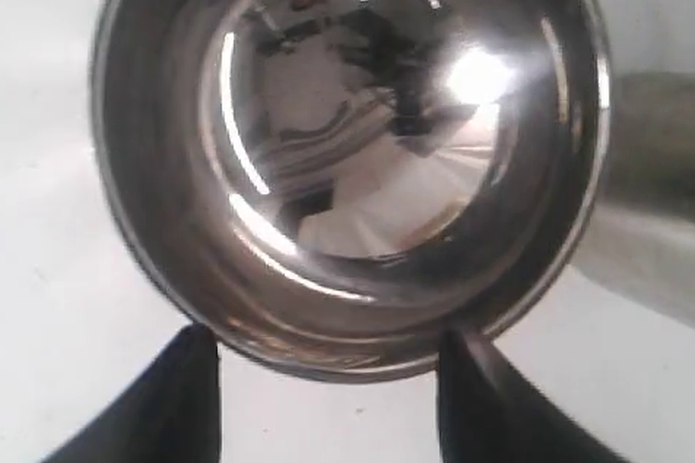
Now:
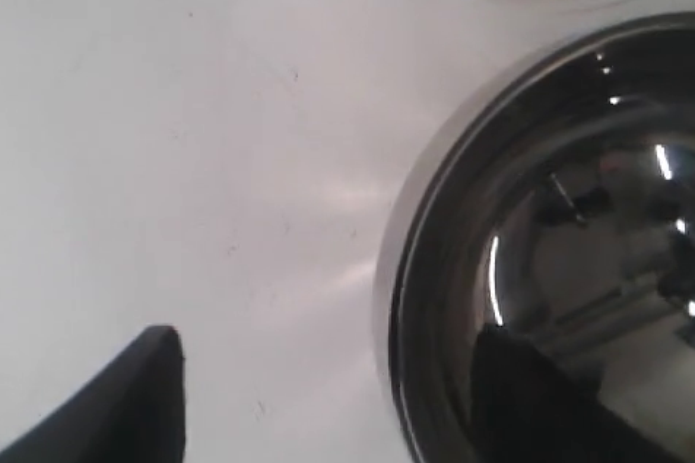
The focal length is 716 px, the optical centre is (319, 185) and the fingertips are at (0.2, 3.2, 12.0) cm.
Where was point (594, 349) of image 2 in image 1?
[330, 166]
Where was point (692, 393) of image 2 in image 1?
[416, 192]
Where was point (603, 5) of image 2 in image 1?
out of view
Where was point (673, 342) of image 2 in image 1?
[398, 151]
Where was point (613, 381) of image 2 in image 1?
[349, 192]
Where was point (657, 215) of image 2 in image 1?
[360, 32]
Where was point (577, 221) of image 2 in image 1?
[284, 47]
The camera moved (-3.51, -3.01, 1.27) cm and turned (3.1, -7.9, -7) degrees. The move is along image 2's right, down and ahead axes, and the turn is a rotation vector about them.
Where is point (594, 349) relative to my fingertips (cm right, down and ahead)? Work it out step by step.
In image 1: (330, 166)
Lens distortion: small
Without the rotation = (330, 166) rotated by (-3.1, 7.9, 7) degrees = (429, 212)
Shift in x = 429 - 594 = -165 px
Pixels from centre = 429 - 319 = 110 px
Depth = (focal length × move right - pixels from centre × move ahead) / shift = (716 × (-3.51) - 110 × 1.27) / (-165) = (-2513.16 - 139.7) / (-165) = -2652.86 / (-165) = 16.1 cm
Right of the camera = (x - centre x) × depth / focal length = (594 - 319) × 16.1 / 716 = 6.2 cm
Down from the camera = (y - centre y) × depth / focal length = (349 - 185) × 16.1 / 716 = 3.7 cm
From the fingertips = (right, down, depth) - fingertips = (6.2, 3.7, 16.1) - (0.2, 3.2, 12.0) = (6.0, 0.5, 4.1) cm
Between the fingers? no
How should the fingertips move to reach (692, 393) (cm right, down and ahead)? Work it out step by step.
In image 1: (416, 192)
Lens distortion: small
Without the rotation = (416, 192) rotated by (-3.1, 7.9, 7) degrees = (515, 250)
Shift in x = 515 - 692 = -177 px
Pixels from centre = 515 - 319 = 196 px
Depth = (focal length × move right - pixels from centre × move ahead) / shift = (716 × (-3.51) - 196 × 1.27) / (-177) = (-2513.16 - 248.92) / (-177) = -2762.08 / (-177) = 15.6 cm
Right of the camera = (x - centre x) × depth / focal length = (692 - 319) × 15.6 / 716 = 8.1 cm
Down from the camera = (y - centre y) × depth / focal length = (393 - 185) × 15.6 / 716 = 4.5 cm
From the fingertips = (right, down, depth) - fingertips = (8.1, 4.5, 15.6) - (0.2, 3.2, 12.0) = (7.9, 1.3, 3.6) cm
Between the fingers? no
